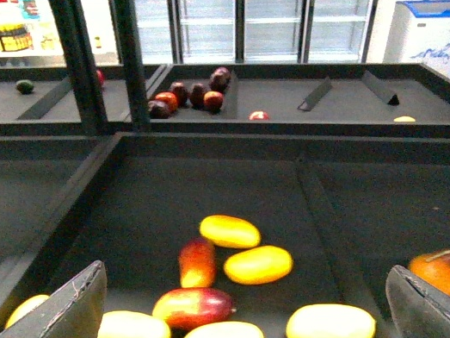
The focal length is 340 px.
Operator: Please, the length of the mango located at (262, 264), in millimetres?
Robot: 116 millimetres.
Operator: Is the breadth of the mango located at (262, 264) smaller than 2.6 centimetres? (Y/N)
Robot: N.
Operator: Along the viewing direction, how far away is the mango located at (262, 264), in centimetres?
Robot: 58.1 centimetres.
